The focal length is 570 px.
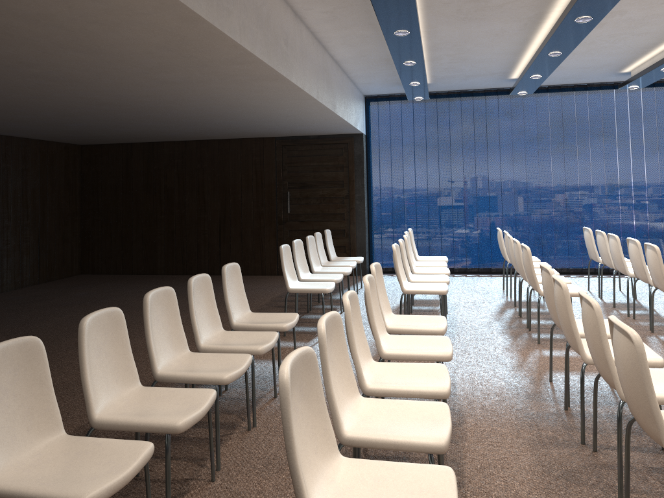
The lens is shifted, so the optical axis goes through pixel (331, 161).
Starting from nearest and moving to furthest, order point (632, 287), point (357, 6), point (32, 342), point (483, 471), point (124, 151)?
point (32, 342)
point (483, 471)
point (357, 6)
point (632, 287)
point (124, 151)

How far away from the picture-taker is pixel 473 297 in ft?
25.0

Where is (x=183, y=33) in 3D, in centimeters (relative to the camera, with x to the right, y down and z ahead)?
(-93, -80, 356)

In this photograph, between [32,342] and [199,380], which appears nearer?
[32,342]

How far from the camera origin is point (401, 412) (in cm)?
253

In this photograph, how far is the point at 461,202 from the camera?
973 centimetres

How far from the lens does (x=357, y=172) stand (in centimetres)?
986

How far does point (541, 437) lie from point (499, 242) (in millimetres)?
4741

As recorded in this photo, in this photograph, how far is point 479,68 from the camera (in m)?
8.05

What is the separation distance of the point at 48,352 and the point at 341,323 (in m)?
3.95

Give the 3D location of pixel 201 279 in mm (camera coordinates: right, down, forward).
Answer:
(-908, 819, 3948)

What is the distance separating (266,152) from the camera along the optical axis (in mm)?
10166

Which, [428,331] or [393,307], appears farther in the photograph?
[393,307]

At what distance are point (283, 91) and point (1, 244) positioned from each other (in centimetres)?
599

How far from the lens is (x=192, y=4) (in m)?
3.12

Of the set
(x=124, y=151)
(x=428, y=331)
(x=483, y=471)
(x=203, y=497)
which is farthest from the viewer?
(x=124, y=151)

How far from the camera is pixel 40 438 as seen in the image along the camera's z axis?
7.36 feet

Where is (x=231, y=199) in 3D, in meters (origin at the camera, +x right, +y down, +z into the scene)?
(-1.82, 0.69, 10.25)

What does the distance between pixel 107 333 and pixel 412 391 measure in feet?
5.02

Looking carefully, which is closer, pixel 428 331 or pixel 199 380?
pixel 199 380

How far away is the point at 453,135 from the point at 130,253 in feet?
20.6

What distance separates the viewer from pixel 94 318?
269cm

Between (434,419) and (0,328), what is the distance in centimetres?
578
